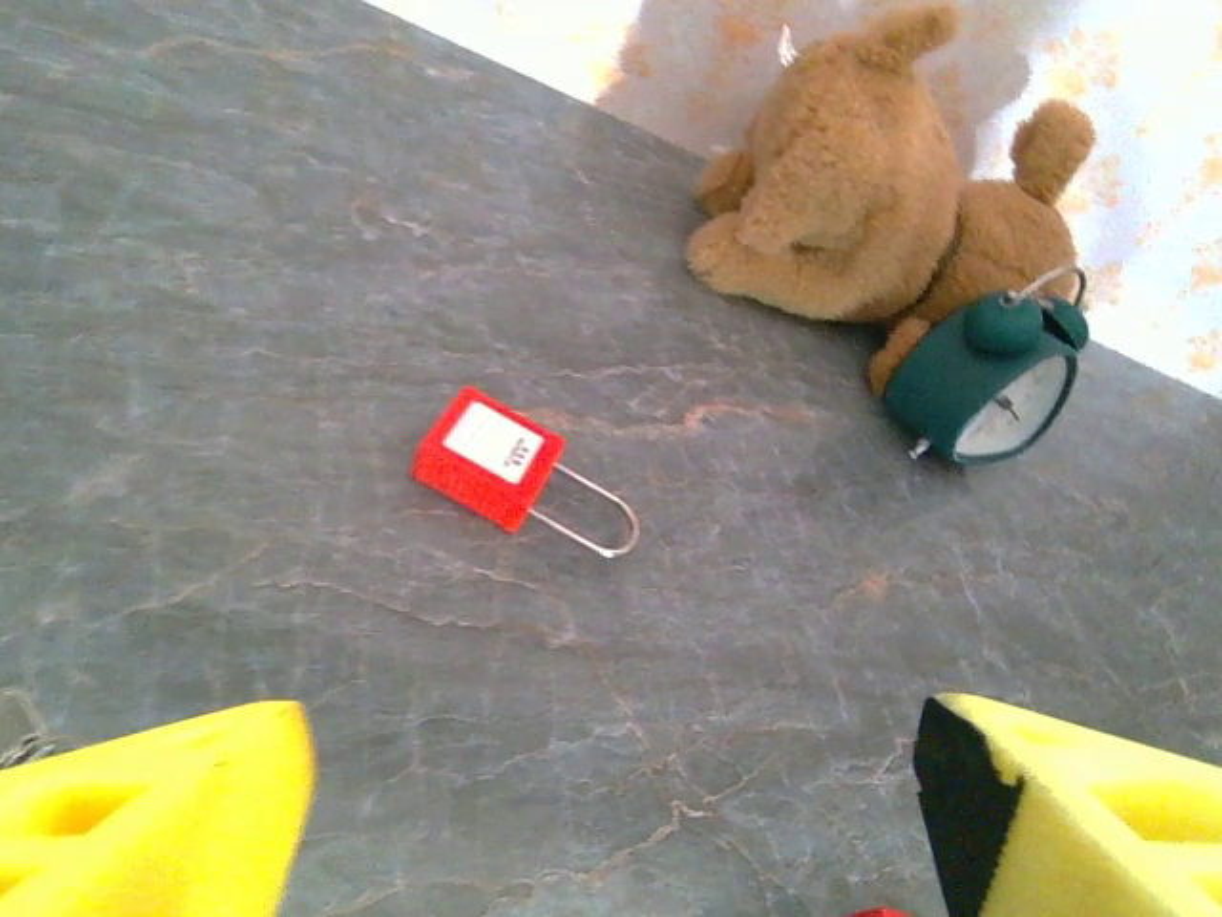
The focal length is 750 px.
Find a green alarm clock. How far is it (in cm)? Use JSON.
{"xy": [982, 386], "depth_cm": 37.7}
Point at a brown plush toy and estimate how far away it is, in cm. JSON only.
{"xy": [846, 214], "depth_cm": 39.0}
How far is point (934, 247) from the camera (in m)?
0.417
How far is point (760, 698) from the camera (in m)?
0.280
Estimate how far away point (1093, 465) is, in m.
0.500
